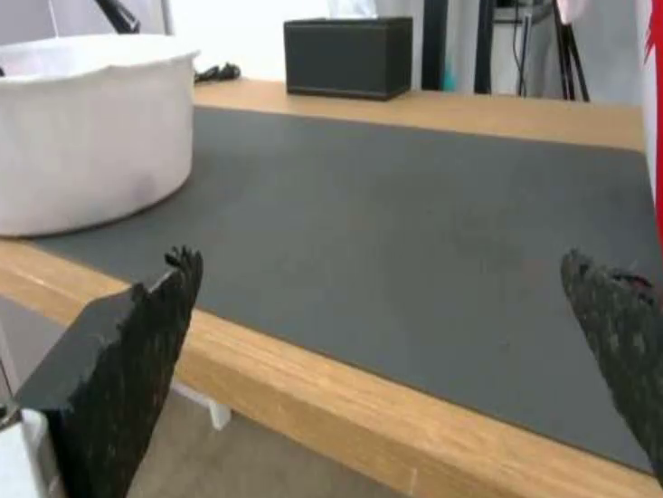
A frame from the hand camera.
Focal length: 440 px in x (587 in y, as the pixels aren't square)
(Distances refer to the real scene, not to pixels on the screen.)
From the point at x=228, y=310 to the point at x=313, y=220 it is 12.3 cm.
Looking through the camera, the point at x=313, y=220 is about 39.9 cm away.
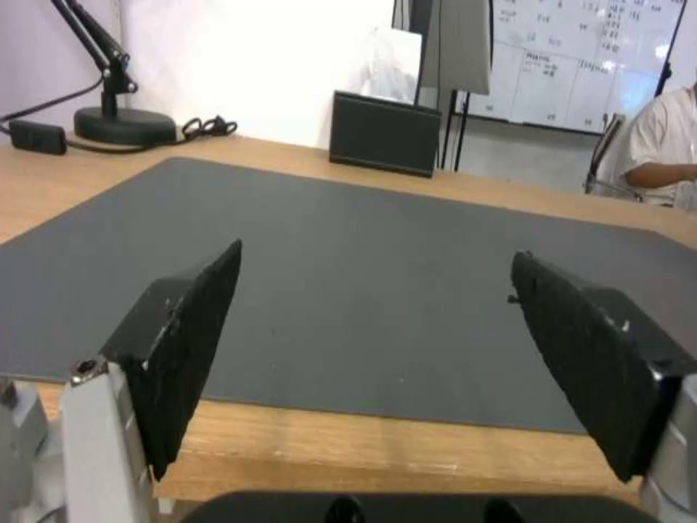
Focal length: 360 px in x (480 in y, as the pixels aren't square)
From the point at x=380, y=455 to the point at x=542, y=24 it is 322.6 cm.
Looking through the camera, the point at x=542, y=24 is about 265.9 cm away.
